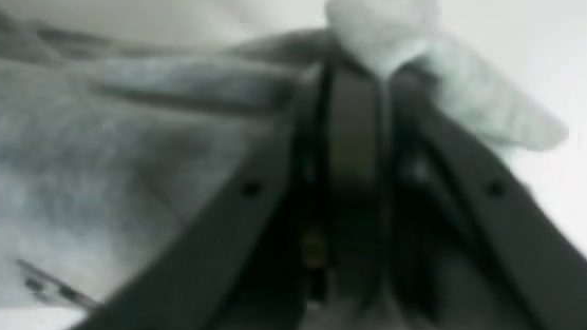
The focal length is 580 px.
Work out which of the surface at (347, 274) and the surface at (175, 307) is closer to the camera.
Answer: The surface at (175, 307)
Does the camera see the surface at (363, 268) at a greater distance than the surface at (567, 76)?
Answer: No
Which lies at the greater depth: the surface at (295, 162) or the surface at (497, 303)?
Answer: The surface at (295, 162)
